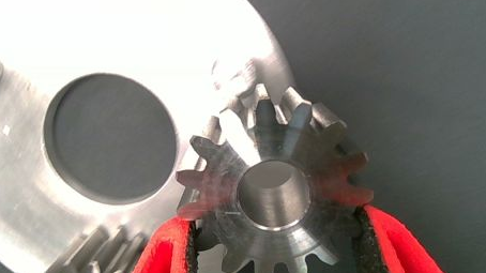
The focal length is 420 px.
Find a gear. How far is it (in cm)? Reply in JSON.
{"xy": [275, 162], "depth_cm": 9.1}
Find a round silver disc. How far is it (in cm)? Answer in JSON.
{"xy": [125, 9], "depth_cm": 13.9}
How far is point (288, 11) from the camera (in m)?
0.143
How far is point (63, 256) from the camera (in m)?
0.140
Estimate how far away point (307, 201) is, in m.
0.085
